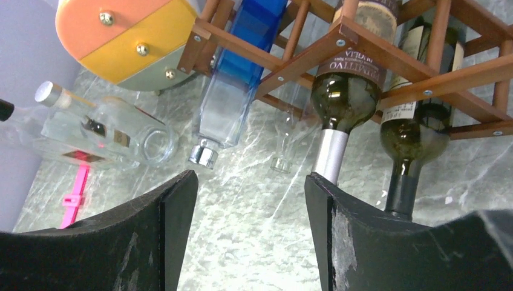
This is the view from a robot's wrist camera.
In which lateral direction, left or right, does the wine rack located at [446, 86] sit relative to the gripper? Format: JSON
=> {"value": "right"}
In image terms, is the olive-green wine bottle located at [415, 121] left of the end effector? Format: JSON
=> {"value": false}
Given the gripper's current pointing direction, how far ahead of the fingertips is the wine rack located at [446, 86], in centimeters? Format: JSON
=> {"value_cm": 10.8}
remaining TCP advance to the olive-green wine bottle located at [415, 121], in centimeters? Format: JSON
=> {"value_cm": 12.4}
